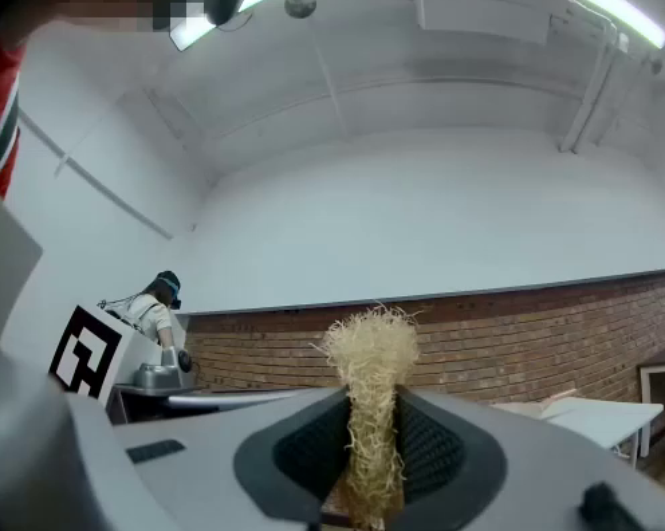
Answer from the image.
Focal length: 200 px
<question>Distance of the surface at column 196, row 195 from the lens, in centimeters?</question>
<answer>Depth: 231.4 cm.</answer>
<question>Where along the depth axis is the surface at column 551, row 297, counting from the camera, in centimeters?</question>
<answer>That's 83.3 cm.</answer>
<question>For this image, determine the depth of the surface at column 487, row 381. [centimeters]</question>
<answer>Depth: 80.7 cm.</answer>
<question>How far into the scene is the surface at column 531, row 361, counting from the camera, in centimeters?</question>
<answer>I'd estimate 74.1 cm.</answer>
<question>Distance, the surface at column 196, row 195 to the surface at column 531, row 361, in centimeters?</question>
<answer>About 350.8 cm, straight-line.</answer>
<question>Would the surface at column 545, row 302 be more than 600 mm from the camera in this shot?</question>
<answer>yes</answer>
